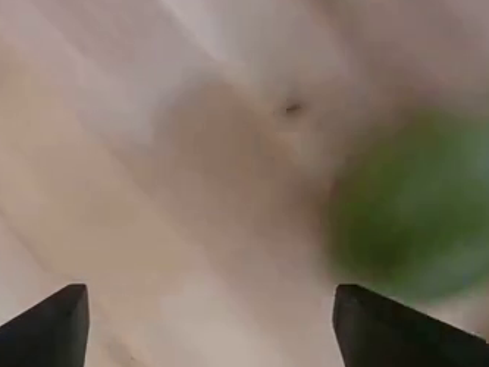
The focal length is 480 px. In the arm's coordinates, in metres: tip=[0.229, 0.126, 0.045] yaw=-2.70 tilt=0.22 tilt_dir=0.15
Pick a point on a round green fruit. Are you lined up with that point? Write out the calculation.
Round green fruit: at (451, 201)
Going straight down, the gripper lands at: (243, 238)
Error right in the image ≈ 0.062 m
Error up in the image ≈ 0.016 m
Image right, in the arm's axes = (cos(yaw), sin(yaw)) = (cos(-2.70), sin(-2.70)) = (-0.904, -0.427)
Image up, in the arm's axes = (-sin(yaw), cos(yaw)) = (0.427, -0.904)
Move = error right × image right + error up × image up = 0.062 × (-0.904, -0.427) + 0.016 × (0.427, -0.904) = (-0.049, -0.041) m
Target = tip + move = (0.229, 0.126) + (-0.049, -0.041) = (0.180, 0.085) m
Length of the move = √((-0.049)² + (-0.041)²) = 0.064 m
Lined up (within 0.02 m)? 0.064 ≥ 0.02, so no
